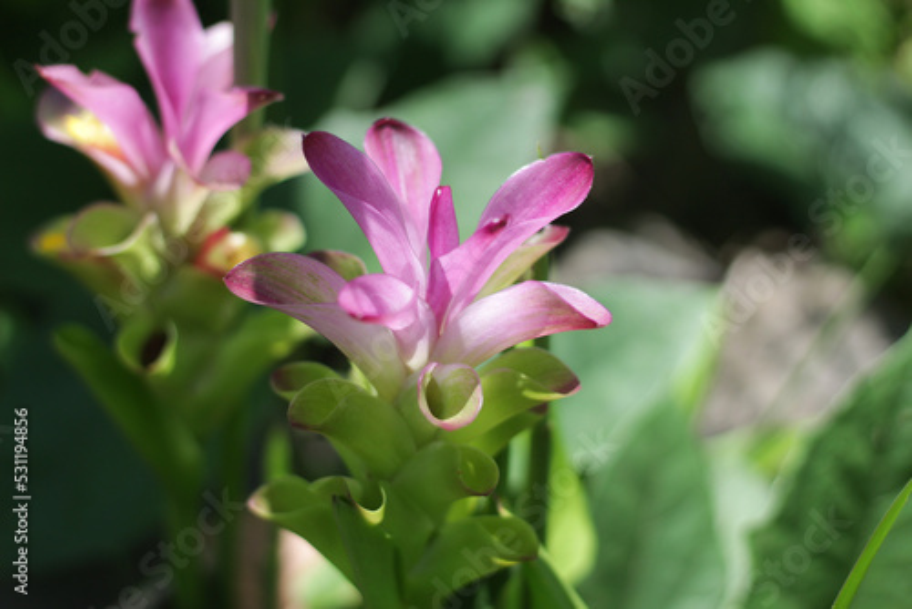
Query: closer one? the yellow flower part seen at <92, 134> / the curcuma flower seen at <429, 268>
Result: the curcuma flower
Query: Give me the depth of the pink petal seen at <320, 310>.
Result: approx. 38.1 centimetres
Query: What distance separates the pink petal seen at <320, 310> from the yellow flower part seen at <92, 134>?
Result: approx. 13.2 centimetres
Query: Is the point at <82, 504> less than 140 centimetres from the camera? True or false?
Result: true
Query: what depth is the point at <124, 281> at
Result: approx. 48.2 centimetres
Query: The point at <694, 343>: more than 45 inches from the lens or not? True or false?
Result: false
